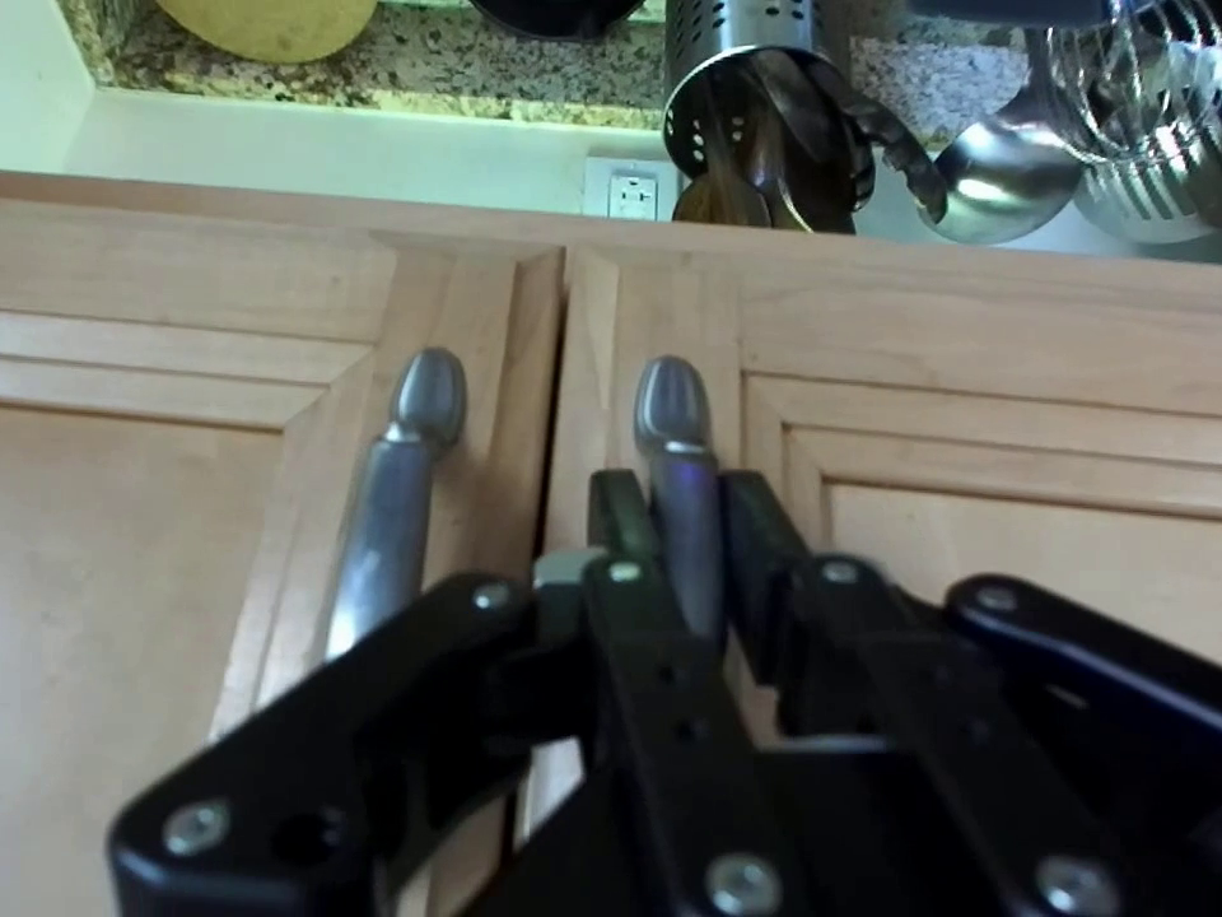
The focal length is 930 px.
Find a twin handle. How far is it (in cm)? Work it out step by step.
Location: (395, 503)
Edge pixels: (353, 496), (428, 516)
Apparent span = √((428 - 353)² + (516 - 496)²) = 78 px
Actual span ≈ 1.4 cm
Distance from the camera = focal length · actual span / apparent span = 930 · 1.4 / 78 = 16.7 cm
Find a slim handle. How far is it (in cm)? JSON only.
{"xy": [686, 497], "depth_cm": 16.5}
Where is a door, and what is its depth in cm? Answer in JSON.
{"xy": [1158, 586], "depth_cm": 19.1}
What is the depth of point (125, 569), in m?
0.195
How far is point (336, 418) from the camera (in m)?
0.202
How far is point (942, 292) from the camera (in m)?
0.215
